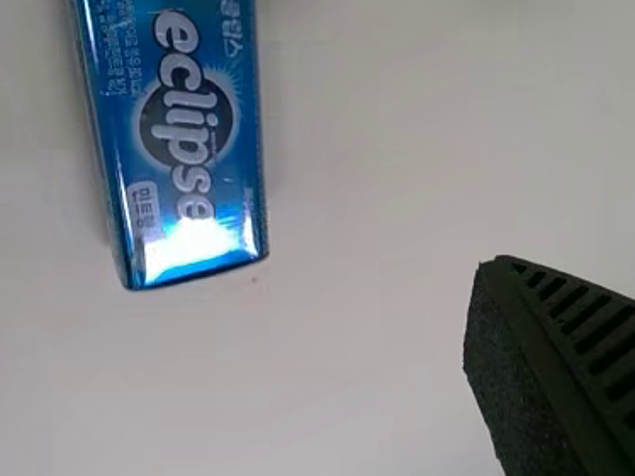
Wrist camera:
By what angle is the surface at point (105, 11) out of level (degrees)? About 9 deg.
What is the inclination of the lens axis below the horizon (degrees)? About 50 deg.
